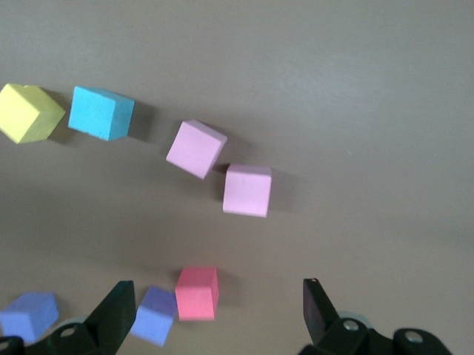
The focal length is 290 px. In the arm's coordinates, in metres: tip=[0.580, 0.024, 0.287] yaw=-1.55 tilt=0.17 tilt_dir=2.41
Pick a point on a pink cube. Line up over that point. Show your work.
Pink cube: at (247, 188)
Spot straight below the gripper: (249, 179)
Gap right in the image ≈ -0.002 m
Gap up in the image ≈ -0.013 m
Image right, in the arm's axes = (cos(yaw), sin(yaw)) = (cos(-1.55), sin(-1.55)) = (0.021, -1.000)
Image up, in the arm's axes = (-sin(yaw), cos(yaw)) = (1.000, 0.021)
Move = gap right · image right + gap up · image up = -0.002 · (0.021, -1.000) + (-0.013) · (1.000, 0.021) = (-0.013, 0.002) m
Target = tip + move = (0.580, 0.024) + (-0.013, 0.002) = (0.567, 0.026) m
Length of the move = √((-0.013)² + 0.002²) = 0.013 m
Lined up before moving (within 0.02 m)? 0.013 < 0.02, so yes
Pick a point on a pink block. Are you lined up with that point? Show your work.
Pink block: at (196, 147)
Spot straight below the gripper: (249, 179)
Gap right in the image ≈ -0.072 m
Gap up in the image ≈ 0.046 m
Image right, in the arm's axes = (cos(yaw), sin(yaw)) = (cos(-1.55), sin(-1.55)) = (0.021, -1.000)
Image up, in the arm's axes = (-sin(yaw), cos(yaw)) = (1.000, 0.021)
Move = gap right · image right + gap up · image up = -0.072 · (0.021, -1.000) + 0.046 · (1.000, 0.021) = (0.044, 0.073) m
Target = tip + move = (0.580, 0.024) + (0.044, 0.073) = (0.624, 0.097) m
Length of the move = √(0.044² + 0.073²) = 0.085 m
Lined up (within 0.02 m)? 0.085 ≥ 0.02, so no
